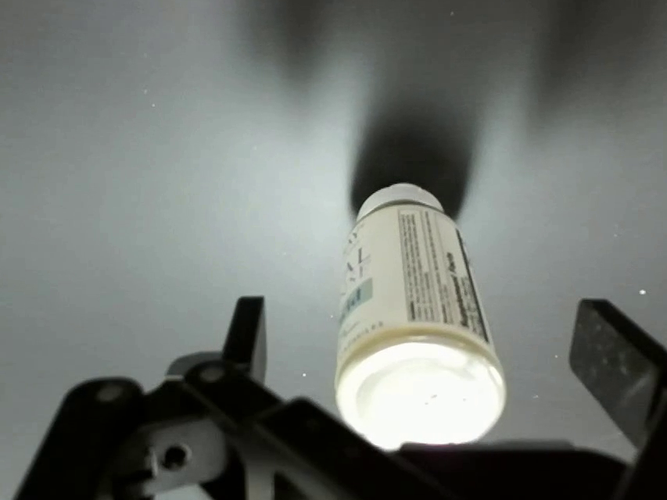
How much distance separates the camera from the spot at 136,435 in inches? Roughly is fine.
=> 4 inches.
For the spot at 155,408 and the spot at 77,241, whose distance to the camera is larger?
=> The spot at 77,241.
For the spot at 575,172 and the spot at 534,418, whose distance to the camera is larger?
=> The spot at 534,418.
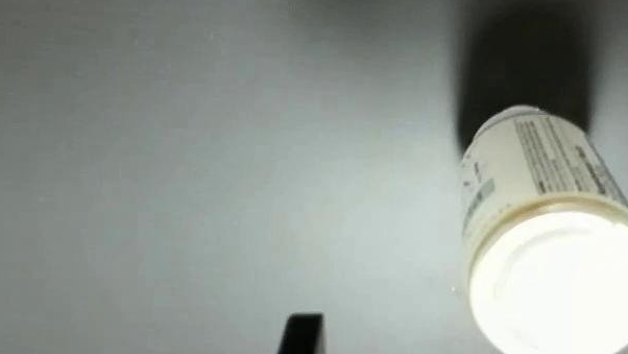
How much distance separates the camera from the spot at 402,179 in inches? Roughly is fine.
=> 12 inches.
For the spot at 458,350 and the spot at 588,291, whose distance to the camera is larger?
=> The spot at 458,350.
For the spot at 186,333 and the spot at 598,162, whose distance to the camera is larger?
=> The spot at 186,333.
